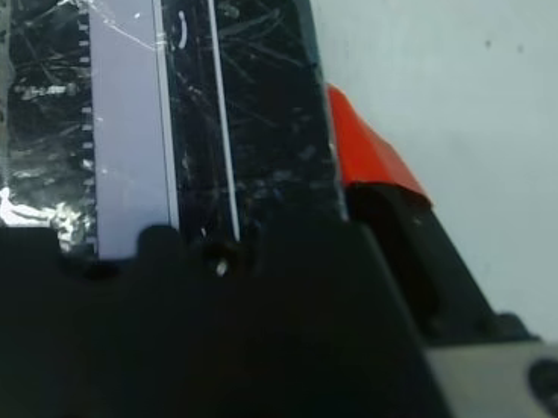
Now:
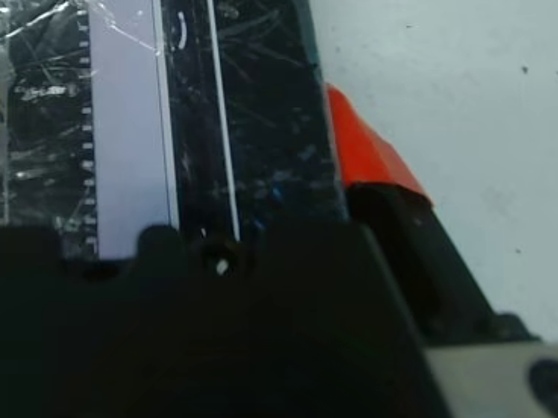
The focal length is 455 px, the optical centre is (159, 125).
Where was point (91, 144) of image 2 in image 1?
moved
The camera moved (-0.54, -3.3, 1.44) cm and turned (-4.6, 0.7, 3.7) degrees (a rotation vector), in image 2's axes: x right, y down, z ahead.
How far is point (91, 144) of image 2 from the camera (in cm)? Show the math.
Same point in image 1: it moved, so can't triangulate
Estimated depth ≈ 8.5 cm
